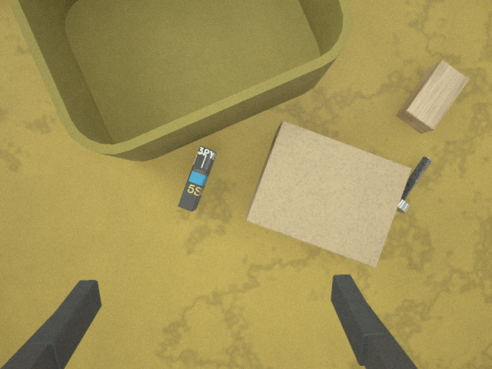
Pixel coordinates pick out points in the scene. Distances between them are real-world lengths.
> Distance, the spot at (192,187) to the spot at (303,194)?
9 centimeters
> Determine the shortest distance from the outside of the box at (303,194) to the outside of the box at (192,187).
4 centimeters
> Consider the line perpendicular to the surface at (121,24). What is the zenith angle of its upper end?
0 degrees
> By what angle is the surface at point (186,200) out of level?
0 degrees
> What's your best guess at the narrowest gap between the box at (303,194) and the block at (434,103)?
4 centimeters
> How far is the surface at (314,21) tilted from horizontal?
90 degrees
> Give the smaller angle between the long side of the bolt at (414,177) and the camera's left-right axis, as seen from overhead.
56 degrees
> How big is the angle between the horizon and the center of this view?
89 degrees
